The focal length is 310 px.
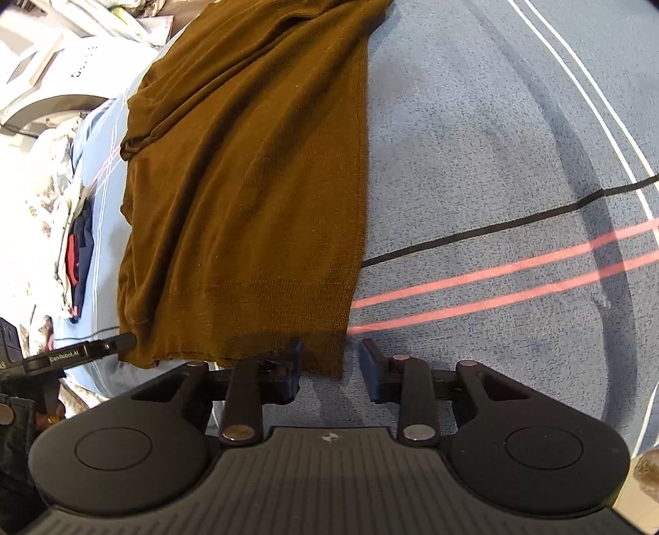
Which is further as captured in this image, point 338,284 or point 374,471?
point 338,284

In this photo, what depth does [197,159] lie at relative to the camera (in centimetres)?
23.1

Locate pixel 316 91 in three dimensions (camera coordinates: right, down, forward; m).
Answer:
(-0.013, -0.121, 0.181)

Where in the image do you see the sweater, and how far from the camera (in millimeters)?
[255, 185], 192 millimeters

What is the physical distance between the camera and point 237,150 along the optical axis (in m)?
0.213

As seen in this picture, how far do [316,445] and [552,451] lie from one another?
0.159 ft

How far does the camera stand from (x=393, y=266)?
0.148 meters

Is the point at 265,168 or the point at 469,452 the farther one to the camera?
the point at 265,168

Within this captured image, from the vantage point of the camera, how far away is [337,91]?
17.7cm

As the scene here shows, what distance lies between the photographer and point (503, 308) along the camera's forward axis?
11.9cm

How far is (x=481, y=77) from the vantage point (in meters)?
0.129

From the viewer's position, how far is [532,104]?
115 millimetres

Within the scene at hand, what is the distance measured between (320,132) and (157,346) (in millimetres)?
240

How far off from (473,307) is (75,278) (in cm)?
58.8

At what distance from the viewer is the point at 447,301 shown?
13.2 cm

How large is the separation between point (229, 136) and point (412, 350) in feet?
0.694

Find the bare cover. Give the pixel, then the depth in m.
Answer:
(494, 144), 0.126 m

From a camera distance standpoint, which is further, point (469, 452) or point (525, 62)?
point (525, 62)

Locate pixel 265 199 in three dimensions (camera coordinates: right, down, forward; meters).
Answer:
(-0.045, -0.046, 0.190)
